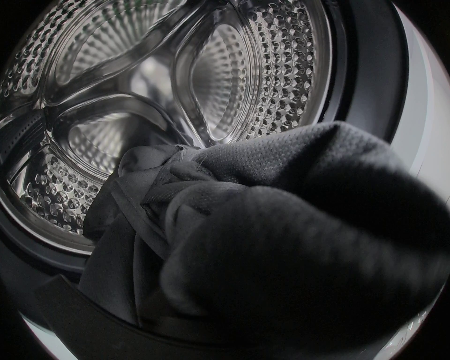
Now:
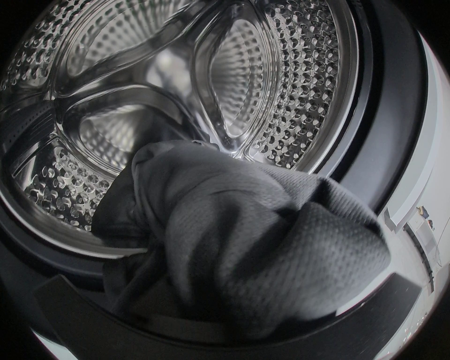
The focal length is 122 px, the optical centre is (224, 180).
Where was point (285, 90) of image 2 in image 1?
[267, 93]
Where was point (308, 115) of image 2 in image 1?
[288, 117]
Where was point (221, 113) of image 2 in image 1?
[203, 117]
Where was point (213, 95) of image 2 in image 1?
[195, 100]
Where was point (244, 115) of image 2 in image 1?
[228, 118]
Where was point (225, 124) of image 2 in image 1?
[208, 128]
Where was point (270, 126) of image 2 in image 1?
[252, 129]
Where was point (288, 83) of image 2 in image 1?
[270, 86]
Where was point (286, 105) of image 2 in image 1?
[267, 108]
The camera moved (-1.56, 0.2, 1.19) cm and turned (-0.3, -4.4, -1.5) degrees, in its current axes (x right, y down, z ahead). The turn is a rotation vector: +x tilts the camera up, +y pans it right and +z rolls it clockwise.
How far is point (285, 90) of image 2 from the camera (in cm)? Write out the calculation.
In image 1: (267, 93)
Lens distortion: too large to triangulate
Depth ≈ 22.8 cm
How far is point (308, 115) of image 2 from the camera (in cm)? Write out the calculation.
In image 1: (288, 117)
Lens distortion: too large to triangulate
Depth ≈ 19.9 cm
